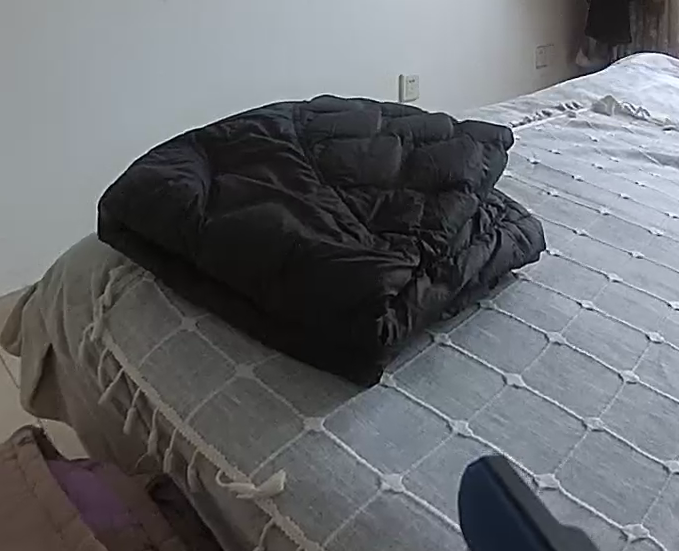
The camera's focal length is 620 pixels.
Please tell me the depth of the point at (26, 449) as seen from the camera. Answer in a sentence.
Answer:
The z-distance from the camera to the point at (26, 449) is 438 mm.
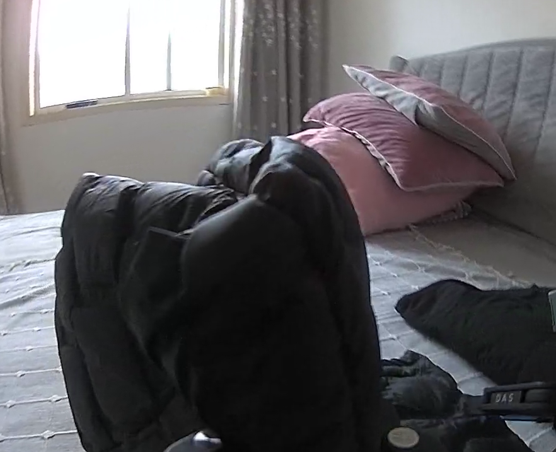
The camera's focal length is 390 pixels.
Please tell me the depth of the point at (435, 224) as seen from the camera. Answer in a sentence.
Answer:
The z-distance from the camera to the point at (435, 224) is 1148 mm.
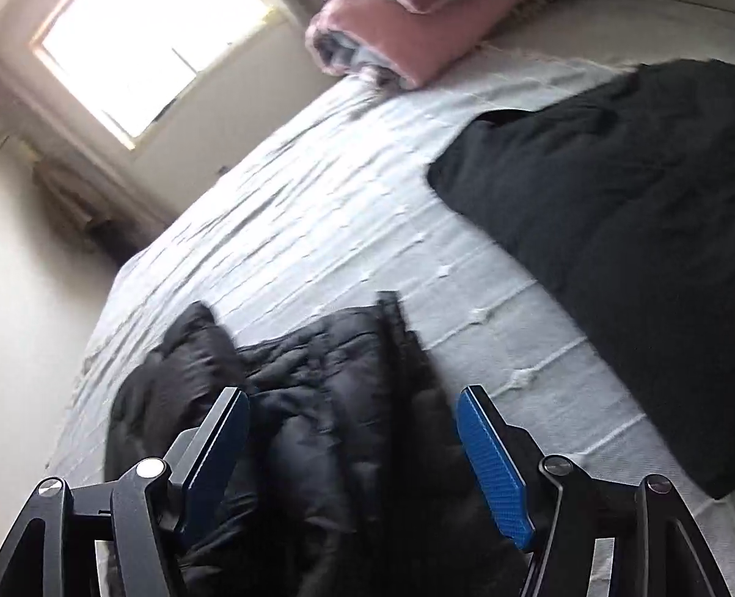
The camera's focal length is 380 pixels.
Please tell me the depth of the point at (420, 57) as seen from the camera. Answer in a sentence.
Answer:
The z-distance from the camera to the point at (420, 57) is 650 mm.
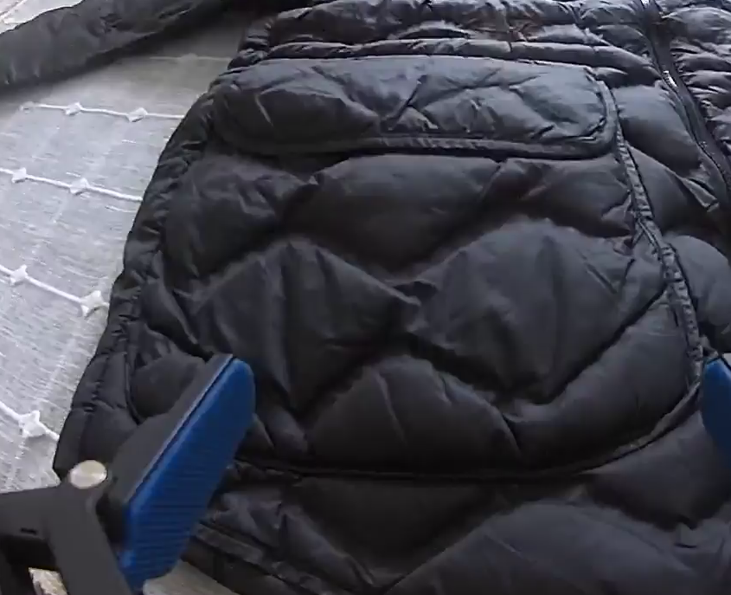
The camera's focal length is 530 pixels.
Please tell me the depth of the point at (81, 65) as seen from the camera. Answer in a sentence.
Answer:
The z-distance from the camera to the point at (81, 65) is 403 mm.
